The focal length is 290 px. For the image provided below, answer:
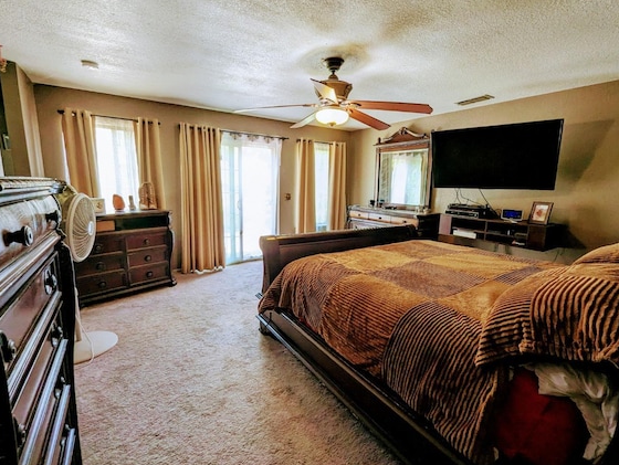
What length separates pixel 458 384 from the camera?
115 cm

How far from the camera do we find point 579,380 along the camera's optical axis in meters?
0.91

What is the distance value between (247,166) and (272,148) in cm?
55

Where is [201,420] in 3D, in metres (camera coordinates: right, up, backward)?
(-0.62, -1.08, -1.72)

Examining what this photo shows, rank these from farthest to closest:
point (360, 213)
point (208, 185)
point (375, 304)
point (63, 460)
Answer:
point (360, 213), point (208, 185), point (375, 304), point (63, 460)

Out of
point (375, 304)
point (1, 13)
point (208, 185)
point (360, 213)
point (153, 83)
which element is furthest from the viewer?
point (360, 213)

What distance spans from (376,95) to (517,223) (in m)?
2.21

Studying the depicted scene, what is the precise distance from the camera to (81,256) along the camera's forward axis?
1.78 m

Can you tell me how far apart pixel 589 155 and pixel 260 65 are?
3512 mm

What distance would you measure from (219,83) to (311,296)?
8.32 ft

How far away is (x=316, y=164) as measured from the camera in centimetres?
553

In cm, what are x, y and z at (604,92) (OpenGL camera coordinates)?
(298, 142, -286)

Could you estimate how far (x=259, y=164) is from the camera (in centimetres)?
485

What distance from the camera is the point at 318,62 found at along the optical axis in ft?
8.30

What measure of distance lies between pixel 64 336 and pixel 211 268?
3.36 m

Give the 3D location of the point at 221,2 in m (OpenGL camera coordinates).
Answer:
(-0.52, 1.35, -1.73)

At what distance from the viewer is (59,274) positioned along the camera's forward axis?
1.12 metres

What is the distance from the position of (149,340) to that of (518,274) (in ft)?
9.58

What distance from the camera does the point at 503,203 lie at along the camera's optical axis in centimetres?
377

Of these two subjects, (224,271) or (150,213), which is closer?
(150,213)

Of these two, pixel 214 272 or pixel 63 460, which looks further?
pixel 214 272

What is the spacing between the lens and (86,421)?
1.71 meters
